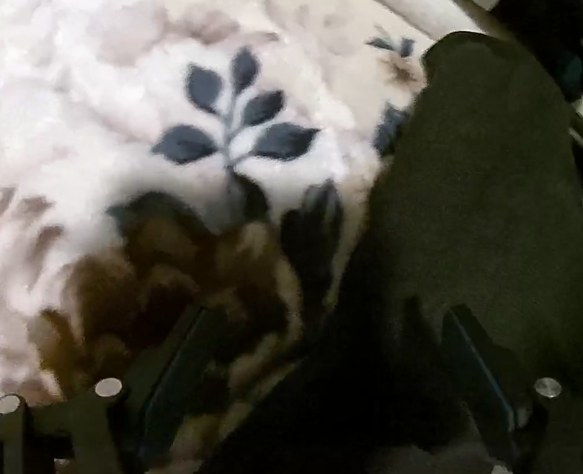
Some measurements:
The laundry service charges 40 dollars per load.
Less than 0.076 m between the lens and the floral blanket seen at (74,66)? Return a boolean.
False

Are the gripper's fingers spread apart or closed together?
spread apart

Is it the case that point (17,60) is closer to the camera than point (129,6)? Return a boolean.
True

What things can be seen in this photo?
patterned fabric, dark cloth, gripper fingers

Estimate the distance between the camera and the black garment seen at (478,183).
0.16 m.

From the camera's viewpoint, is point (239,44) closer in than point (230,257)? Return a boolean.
False

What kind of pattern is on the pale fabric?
flowers and leaves

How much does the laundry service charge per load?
40 dollars

